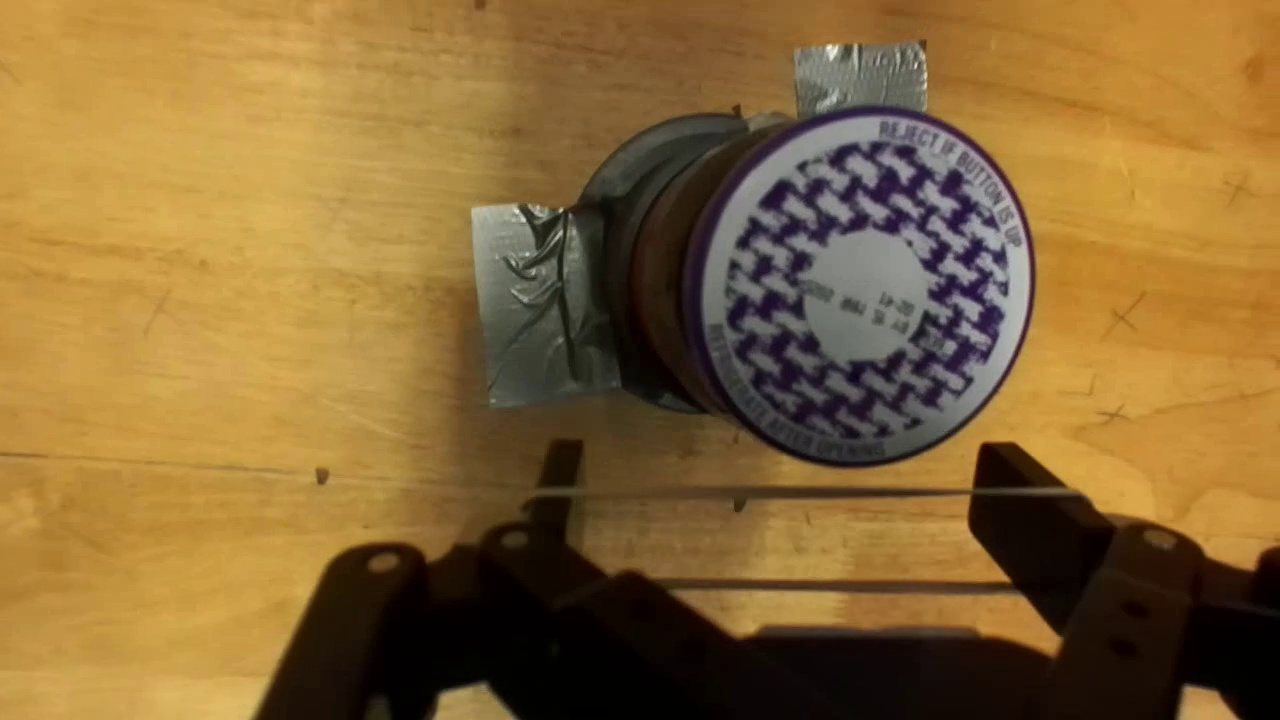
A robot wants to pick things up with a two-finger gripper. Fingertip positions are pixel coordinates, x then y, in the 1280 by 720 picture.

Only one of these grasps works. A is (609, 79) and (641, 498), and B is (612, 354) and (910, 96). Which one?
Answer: B

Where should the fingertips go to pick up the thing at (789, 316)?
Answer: [[774, 477], [844, 78]]

